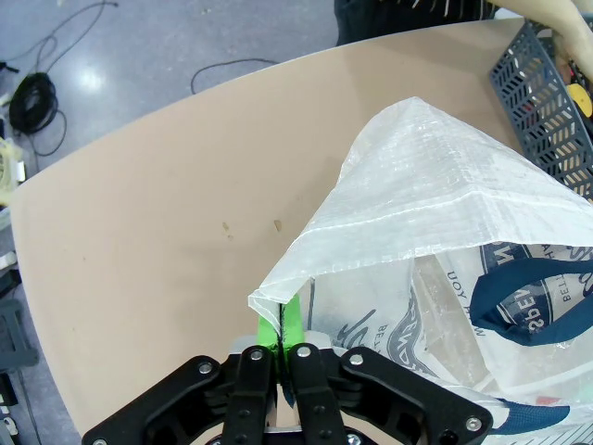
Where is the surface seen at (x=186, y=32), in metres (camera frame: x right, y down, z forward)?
(-0.583, -1.032, 1.390)

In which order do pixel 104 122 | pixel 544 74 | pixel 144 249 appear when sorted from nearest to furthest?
pixel 544 74
pixel 144 249
pixel 104 122

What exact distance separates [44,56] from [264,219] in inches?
85.73

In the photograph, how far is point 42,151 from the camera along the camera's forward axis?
1.353 metres

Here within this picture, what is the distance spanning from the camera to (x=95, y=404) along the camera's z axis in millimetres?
342

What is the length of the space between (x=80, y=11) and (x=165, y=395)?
95.47 inches

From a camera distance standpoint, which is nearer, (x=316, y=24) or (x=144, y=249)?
(x=144, y=249)

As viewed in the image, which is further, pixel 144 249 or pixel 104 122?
pixel 104 122

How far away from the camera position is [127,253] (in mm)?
361

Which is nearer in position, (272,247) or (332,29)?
(272,247)

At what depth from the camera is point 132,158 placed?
0.370 m

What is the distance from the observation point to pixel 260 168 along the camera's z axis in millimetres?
372

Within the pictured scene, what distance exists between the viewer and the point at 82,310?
1.160 ft

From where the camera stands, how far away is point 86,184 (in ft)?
1.203

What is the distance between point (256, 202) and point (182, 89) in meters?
1.285

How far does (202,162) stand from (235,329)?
19.5cm

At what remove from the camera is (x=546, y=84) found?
0.859 feet

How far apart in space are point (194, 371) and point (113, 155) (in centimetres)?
37.2

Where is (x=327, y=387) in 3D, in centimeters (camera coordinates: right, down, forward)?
(0.7, 4.3, 8.9)

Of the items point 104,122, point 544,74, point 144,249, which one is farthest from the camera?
point 104,122

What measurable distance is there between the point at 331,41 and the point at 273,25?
29.3 centimetres

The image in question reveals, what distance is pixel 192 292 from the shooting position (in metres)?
0.359

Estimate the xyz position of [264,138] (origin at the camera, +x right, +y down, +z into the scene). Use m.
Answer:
(-0.045, -0.116, 0.375)
